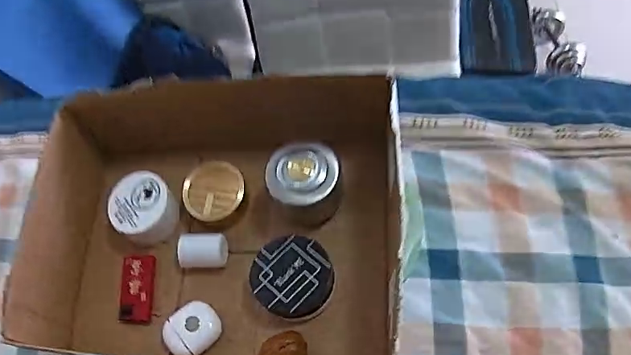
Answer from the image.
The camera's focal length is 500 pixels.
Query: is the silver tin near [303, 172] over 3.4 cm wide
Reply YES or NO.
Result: YES.
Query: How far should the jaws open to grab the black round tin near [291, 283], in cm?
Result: 7.8 cm.
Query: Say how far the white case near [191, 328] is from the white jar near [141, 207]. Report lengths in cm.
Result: 13.1 cm.
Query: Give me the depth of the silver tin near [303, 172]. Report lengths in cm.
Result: 44.7 cm.
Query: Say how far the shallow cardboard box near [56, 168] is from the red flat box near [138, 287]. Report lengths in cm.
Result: 15.0 cm.
